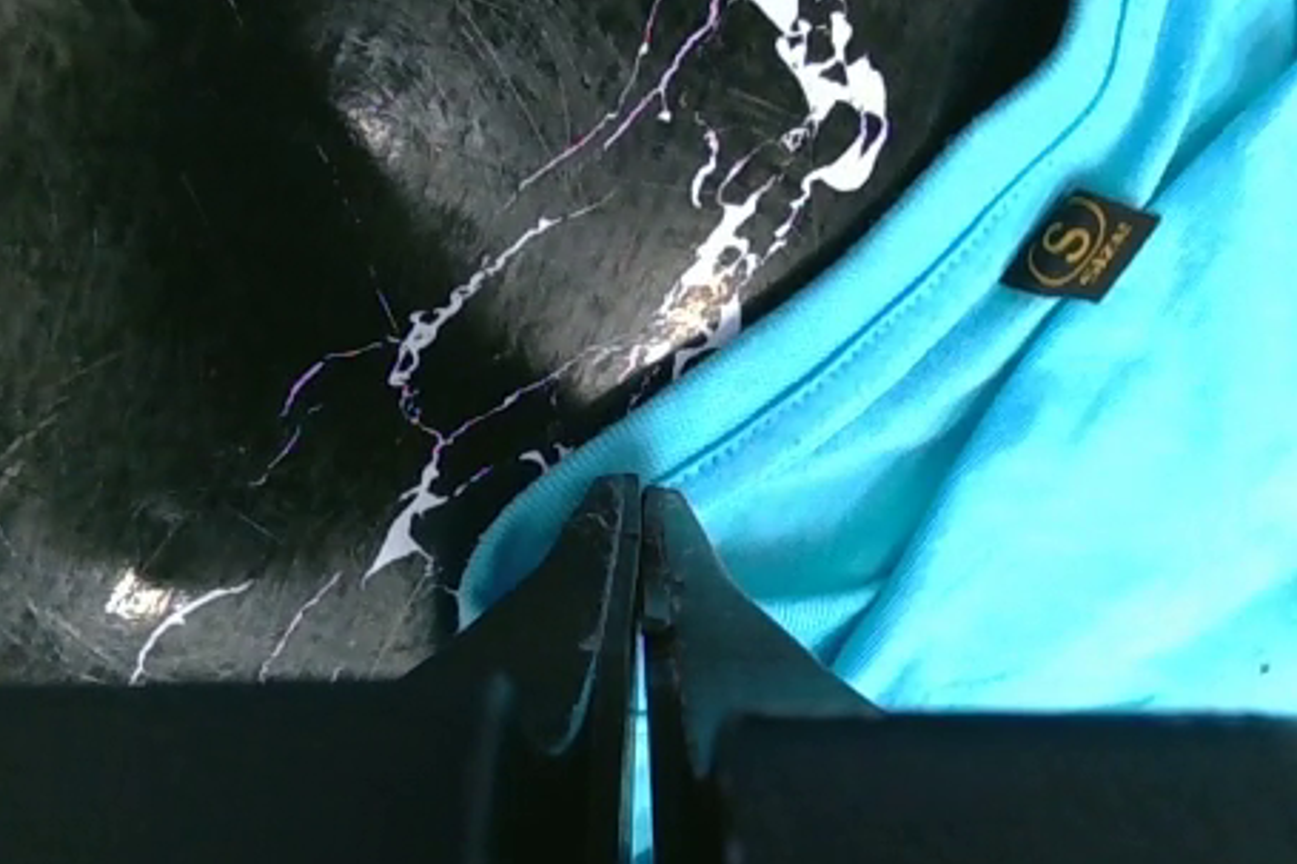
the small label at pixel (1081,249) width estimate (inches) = 0.6
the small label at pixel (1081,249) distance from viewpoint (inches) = 6.2
